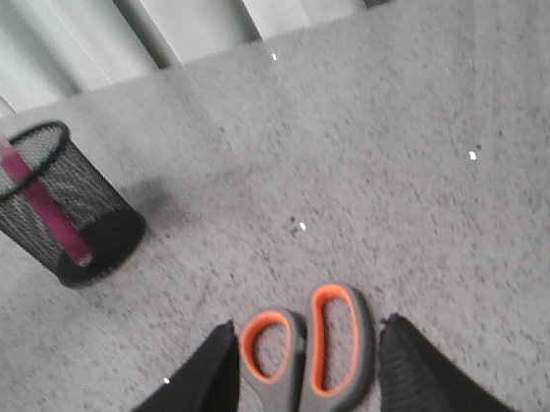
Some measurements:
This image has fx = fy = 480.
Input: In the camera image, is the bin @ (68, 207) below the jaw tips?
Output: No.
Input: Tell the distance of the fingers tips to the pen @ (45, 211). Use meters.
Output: About 0.296 meters.
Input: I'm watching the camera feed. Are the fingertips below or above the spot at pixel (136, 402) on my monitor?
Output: The fingertips appear above the spot at pixel (136, 402) in the image.
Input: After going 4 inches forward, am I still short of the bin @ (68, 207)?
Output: Yes.
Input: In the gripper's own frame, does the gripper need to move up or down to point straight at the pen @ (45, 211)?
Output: In gripper coordinates, pointing straight at the pen @ (45, 211) requires the gripper to move down.
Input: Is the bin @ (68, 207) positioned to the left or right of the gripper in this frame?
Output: Looks like left.
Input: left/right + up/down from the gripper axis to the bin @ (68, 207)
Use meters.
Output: Move the gripper 0.173 meters left and 0.040 meters down.
